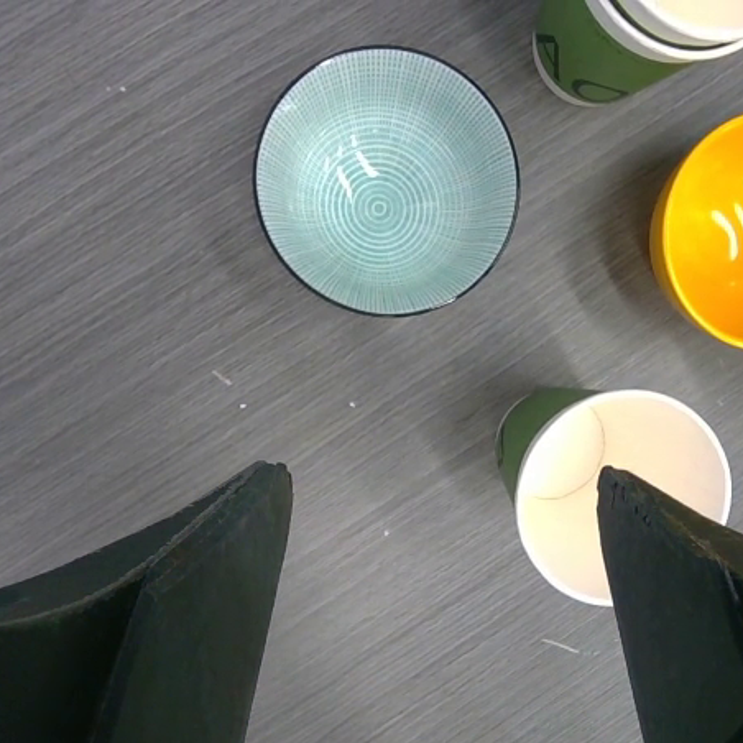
**Question:** Would the teal bowl near x=387, y=178 make it through a 50mm-wide passage?
**Answer:** No.

**Question:** Quick one: depth of the teal bowl near x=387, y=178, in millimetres? Digits only.
**Answer:** 315

